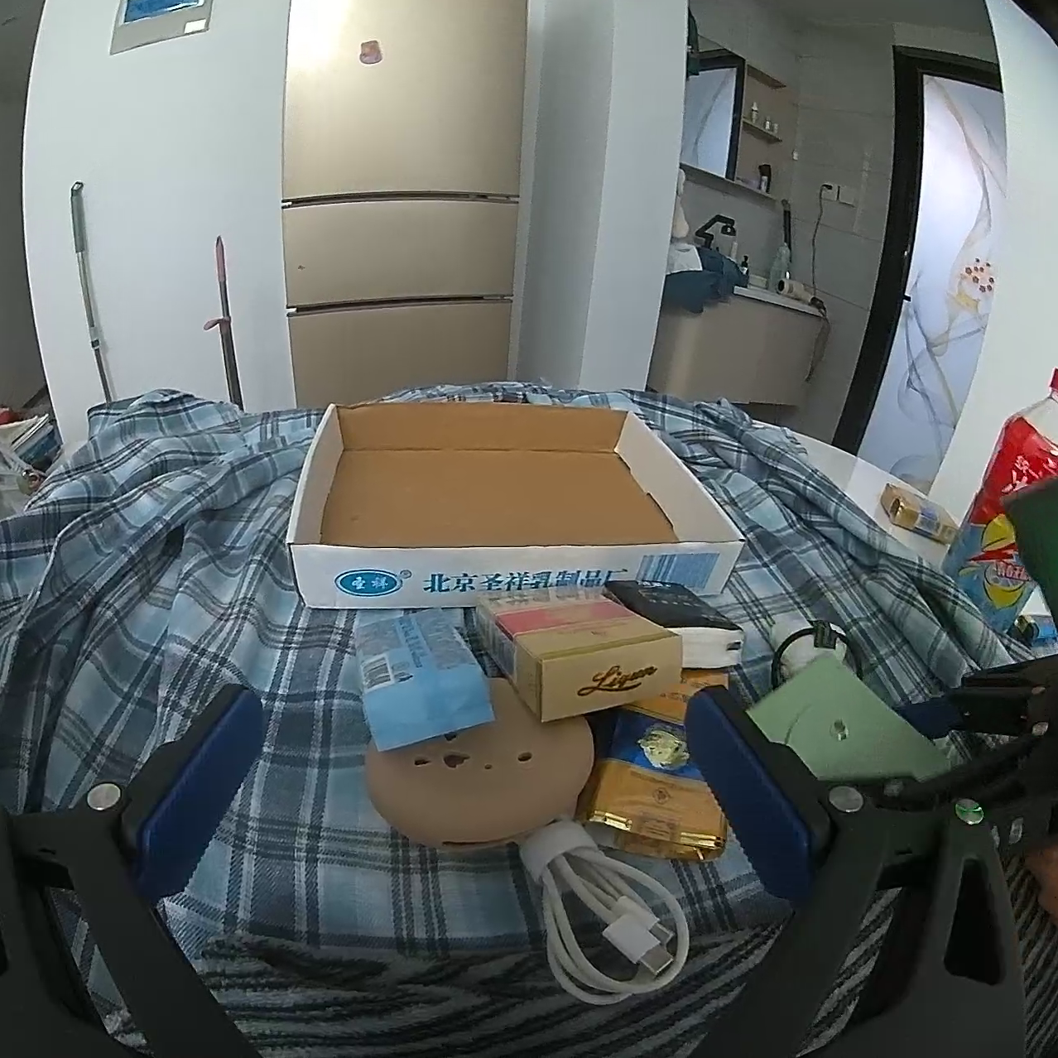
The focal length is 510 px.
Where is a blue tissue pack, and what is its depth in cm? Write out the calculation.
Position in the image: (426, 686)
Edge pixels: (363, 683), (477, 661)
Span in pixels = √((477 − 363)² + (683 − 661)²) = 116 px
Physical span ≈ 3.9 cm
Depth = focal length × physical span / span in pixels = 510 × 3.9 / 116 = 17.1 cm
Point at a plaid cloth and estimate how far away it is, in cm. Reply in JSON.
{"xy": [86, 679], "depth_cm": 18.2}
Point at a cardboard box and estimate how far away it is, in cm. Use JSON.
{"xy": [422, 503], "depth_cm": 33.7}
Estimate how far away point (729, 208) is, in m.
1.551
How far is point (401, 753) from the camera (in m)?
0.168
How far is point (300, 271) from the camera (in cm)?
94.5
